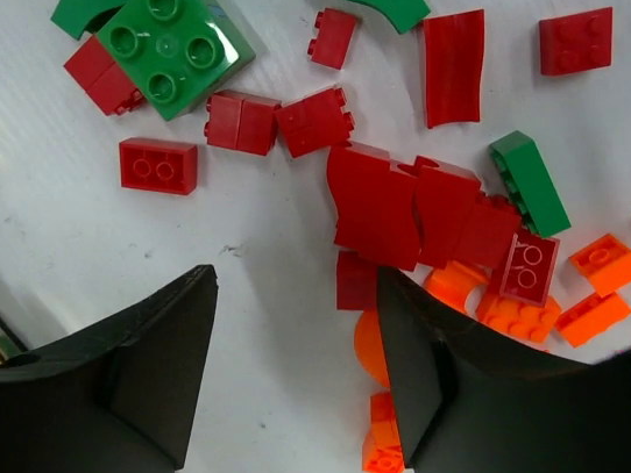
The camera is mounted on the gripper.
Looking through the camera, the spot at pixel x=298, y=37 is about 14 cm away.
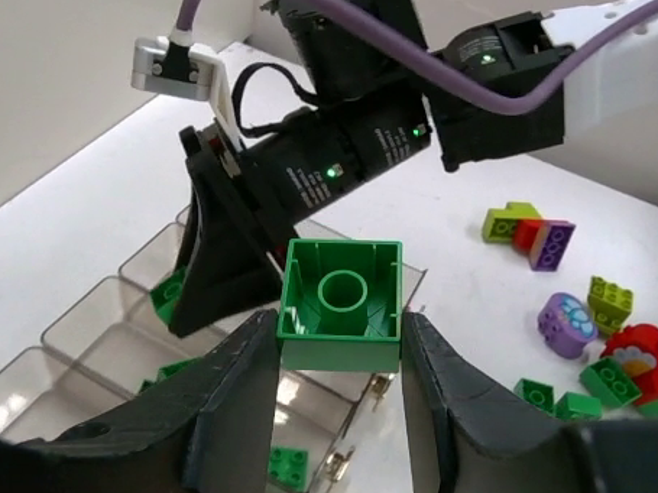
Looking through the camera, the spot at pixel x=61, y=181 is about 62 cm away.
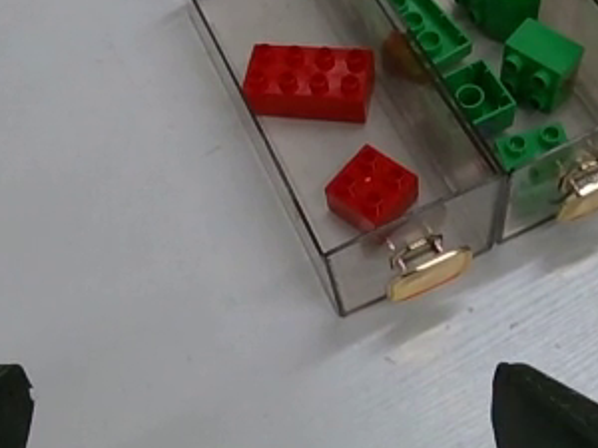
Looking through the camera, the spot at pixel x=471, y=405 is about 33 cm away.
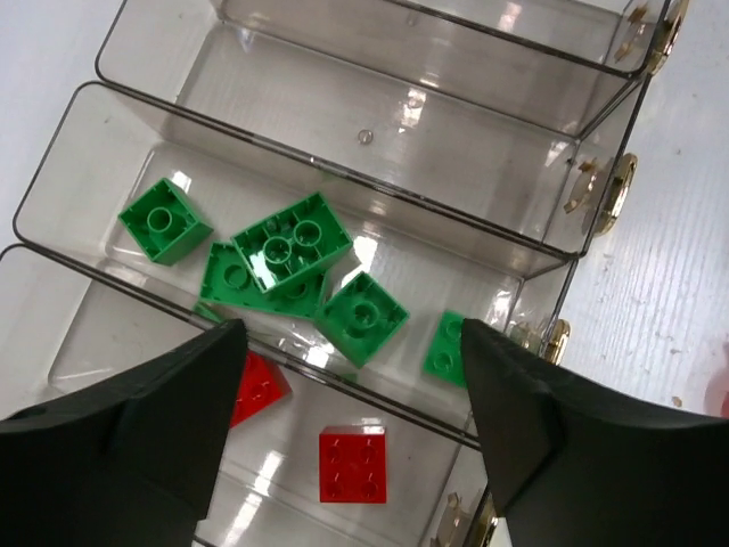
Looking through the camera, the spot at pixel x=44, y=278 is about 25 cm away.
